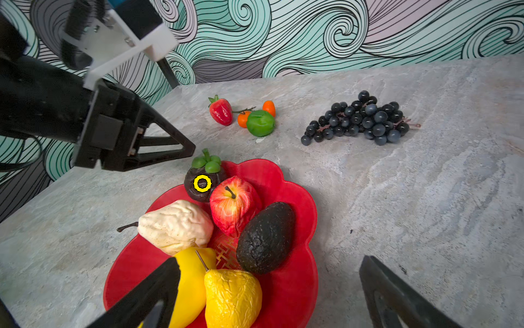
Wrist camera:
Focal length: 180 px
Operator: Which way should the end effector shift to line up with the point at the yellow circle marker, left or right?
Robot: left
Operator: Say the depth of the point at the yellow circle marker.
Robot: 25.2 centimeters
